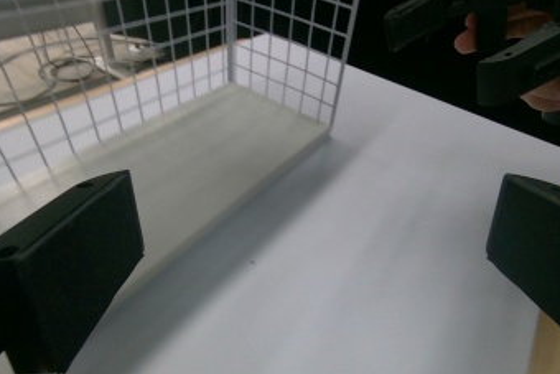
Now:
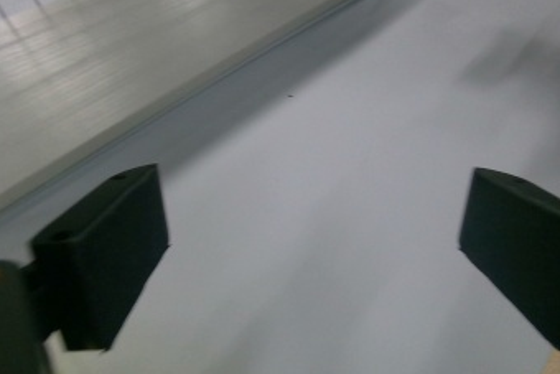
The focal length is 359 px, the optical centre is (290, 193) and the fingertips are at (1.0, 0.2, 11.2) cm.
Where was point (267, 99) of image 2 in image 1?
[233, 267]
